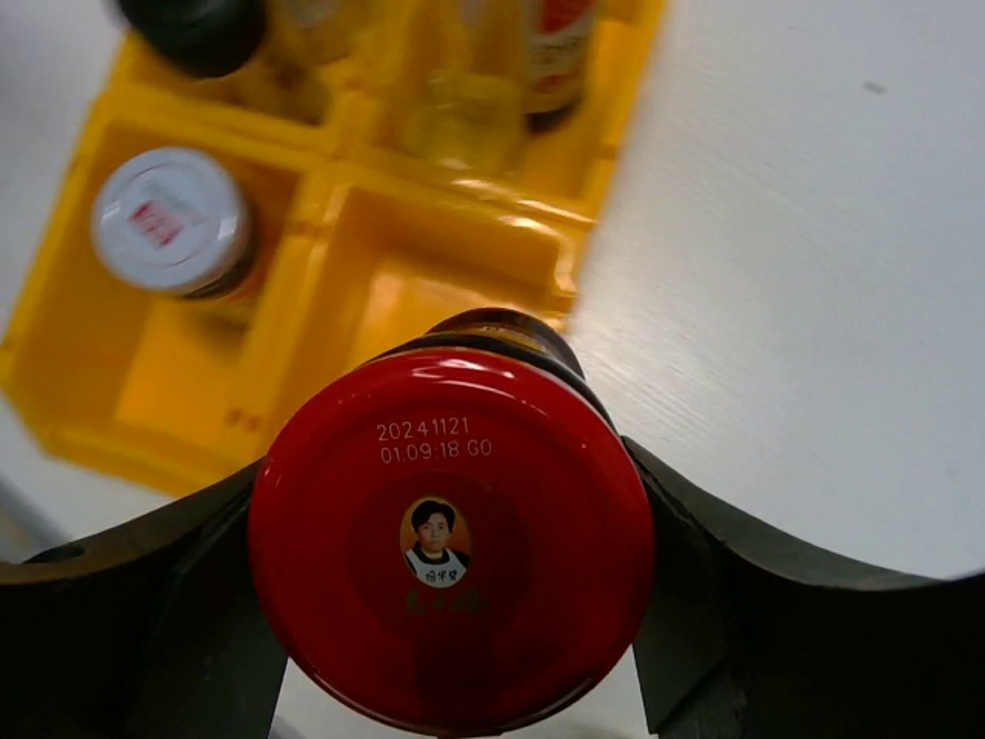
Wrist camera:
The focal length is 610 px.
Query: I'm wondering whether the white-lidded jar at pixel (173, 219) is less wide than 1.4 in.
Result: No.
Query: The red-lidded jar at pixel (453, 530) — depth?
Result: Roughly 9 cm.
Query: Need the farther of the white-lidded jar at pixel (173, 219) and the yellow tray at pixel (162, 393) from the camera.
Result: The yellow tray.
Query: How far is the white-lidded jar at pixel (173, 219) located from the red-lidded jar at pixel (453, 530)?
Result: Roughly 22 cm.
